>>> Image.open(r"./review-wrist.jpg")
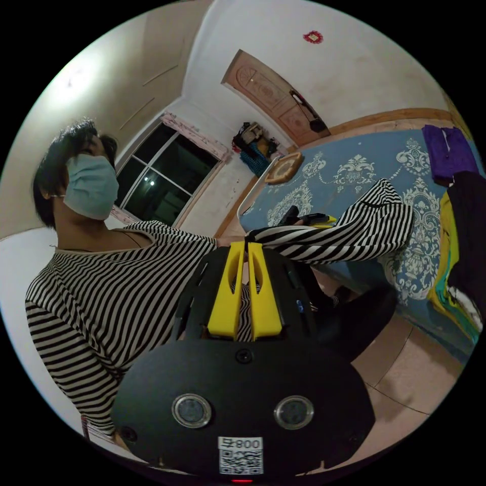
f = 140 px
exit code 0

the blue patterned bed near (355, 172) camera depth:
0.61 m
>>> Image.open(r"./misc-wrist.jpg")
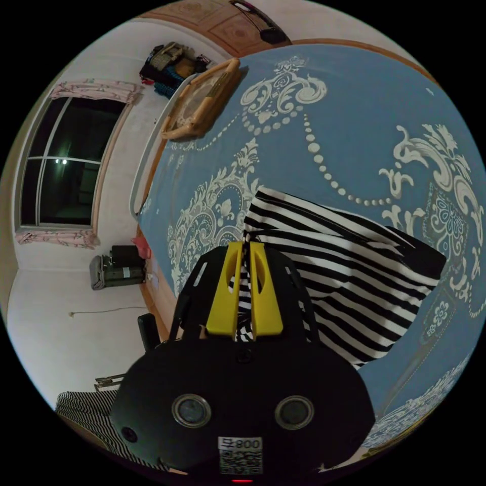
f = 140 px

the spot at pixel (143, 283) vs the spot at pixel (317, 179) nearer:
the spot at pixel (317, 179)
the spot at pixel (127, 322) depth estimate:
1.91 m
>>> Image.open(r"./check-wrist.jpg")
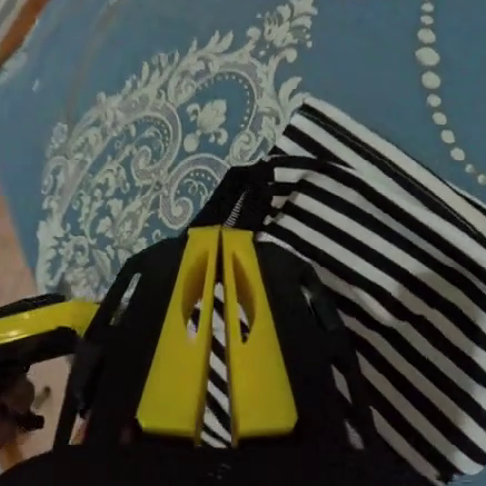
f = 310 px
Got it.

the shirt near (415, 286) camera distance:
0.21 m
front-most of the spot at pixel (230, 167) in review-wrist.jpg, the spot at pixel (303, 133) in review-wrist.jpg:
the spot at pixel (303, 133) in review-wrist.jpg
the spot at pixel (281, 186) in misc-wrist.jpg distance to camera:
0.25 m
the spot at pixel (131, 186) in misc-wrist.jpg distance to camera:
2.14 m
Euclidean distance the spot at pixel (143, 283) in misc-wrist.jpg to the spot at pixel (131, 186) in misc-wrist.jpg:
2.23 m
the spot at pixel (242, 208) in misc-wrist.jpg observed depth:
0.31 m
